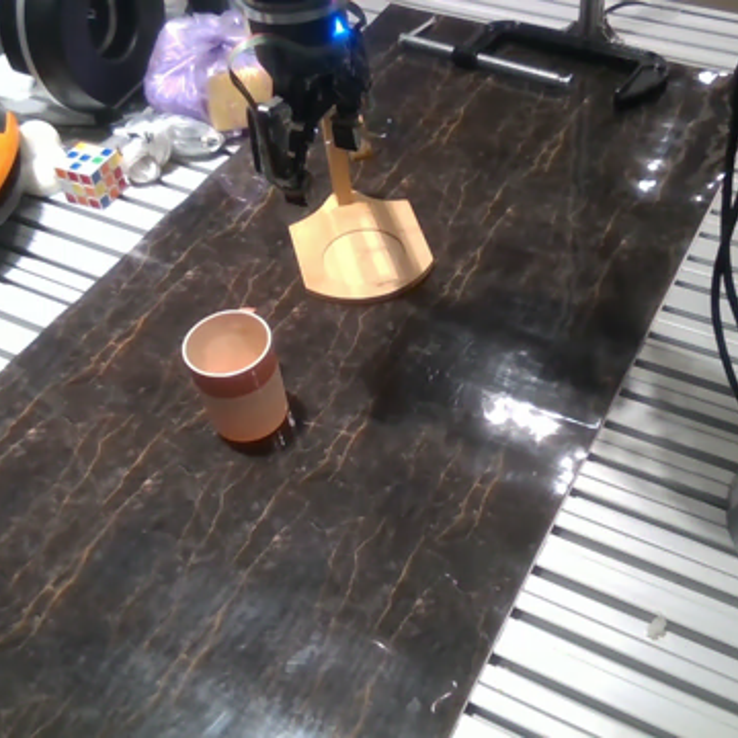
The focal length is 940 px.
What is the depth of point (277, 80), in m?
0.727
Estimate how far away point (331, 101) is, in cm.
78.3
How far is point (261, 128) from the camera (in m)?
0.725
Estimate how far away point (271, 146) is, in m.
0.732
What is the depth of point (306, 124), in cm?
75.2
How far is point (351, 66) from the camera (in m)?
0.811
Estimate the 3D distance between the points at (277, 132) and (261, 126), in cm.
1.3
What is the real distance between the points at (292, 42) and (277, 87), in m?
0.044
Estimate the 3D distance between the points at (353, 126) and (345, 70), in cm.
4.7
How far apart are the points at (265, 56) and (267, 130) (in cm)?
5.5
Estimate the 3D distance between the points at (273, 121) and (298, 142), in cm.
4.2
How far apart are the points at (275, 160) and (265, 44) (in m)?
0.087
